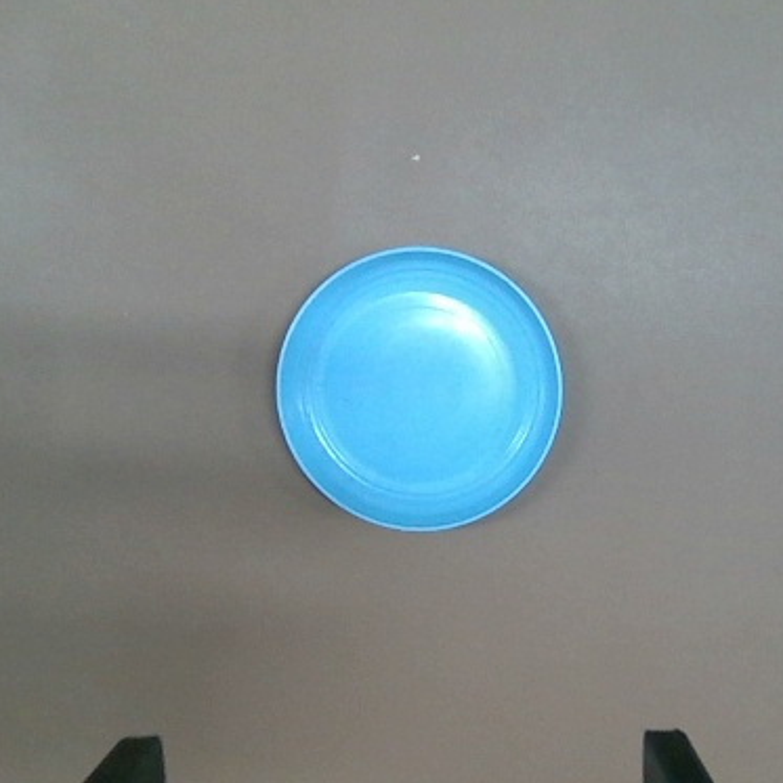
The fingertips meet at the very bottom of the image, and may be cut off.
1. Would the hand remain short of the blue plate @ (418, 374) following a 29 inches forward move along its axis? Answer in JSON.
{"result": false}
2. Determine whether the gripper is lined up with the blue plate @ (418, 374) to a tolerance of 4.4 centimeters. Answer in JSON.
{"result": false}
